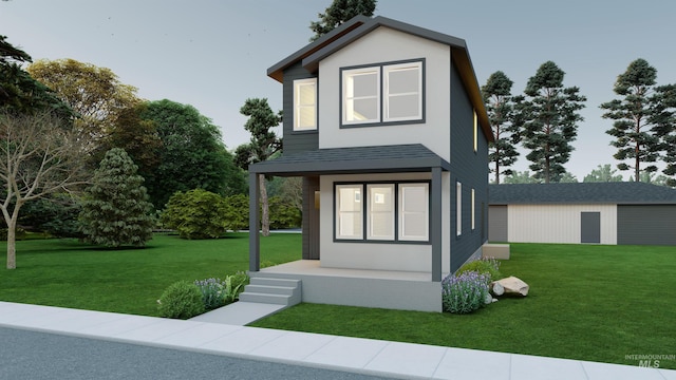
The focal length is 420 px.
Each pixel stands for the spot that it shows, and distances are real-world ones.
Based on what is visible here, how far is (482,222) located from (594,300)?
12.7m

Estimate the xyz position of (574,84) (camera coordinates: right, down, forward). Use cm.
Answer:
(2432, -1083, 4375)

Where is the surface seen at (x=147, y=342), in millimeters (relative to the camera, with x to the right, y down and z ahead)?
(-2993, 2396, 6668)

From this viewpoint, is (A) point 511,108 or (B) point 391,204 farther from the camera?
(A) point 511,108

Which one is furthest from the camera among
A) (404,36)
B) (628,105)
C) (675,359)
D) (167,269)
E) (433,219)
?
(628,105)

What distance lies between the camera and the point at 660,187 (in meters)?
27.1

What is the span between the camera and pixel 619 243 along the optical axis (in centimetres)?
2638

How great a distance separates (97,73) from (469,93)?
3380cm

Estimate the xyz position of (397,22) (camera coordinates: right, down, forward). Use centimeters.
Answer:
(153, -428, 1087)

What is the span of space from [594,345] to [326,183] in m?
7.29

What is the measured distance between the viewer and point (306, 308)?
938 cm

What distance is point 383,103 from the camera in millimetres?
11328

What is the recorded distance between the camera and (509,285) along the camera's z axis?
10.1 m

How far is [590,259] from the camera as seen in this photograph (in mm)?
18250

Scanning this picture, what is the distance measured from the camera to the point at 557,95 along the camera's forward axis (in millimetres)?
44312

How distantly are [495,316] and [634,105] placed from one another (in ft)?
139

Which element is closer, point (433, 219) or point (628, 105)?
point (433, 219)

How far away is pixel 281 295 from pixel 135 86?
122 ft

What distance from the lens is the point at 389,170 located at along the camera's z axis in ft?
34.1

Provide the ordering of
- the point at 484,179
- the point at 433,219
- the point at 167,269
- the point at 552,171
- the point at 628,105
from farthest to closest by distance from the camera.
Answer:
the point at 552,171
the point at 628,105
the point at 484,179
the point at 167,269
the point at 433,219

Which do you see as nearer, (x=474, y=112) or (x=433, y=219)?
(x=433, y=219)

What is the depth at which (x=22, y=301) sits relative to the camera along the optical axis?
9.90 m

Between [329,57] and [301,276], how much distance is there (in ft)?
19.9
